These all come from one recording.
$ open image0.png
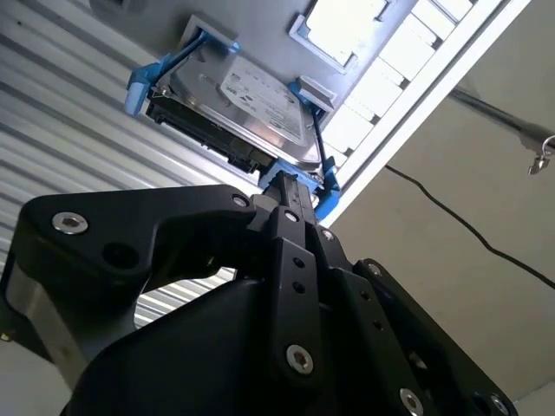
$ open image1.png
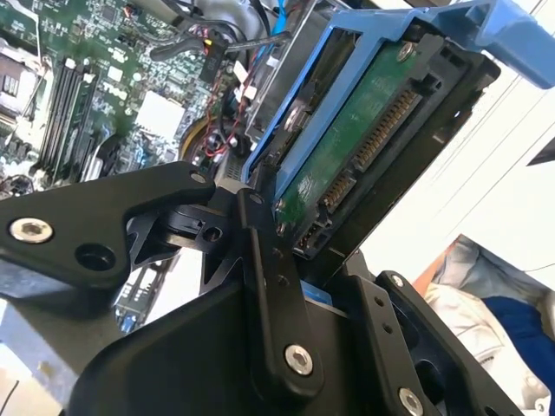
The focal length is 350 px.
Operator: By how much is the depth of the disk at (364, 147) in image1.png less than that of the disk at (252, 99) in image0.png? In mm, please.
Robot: 120
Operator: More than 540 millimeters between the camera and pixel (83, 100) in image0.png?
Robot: No.
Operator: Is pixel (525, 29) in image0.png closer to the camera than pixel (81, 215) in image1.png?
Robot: No.
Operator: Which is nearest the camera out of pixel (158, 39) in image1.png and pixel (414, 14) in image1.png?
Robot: pixel (414, 14) in image1.png
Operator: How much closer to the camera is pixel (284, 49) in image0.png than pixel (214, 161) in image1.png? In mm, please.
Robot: 110
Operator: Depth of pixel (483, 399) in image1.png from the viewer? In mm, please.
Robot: 83
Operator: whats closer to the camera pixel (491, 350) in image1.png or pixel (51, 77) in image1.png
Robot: pixel (51, 77) in image1.png
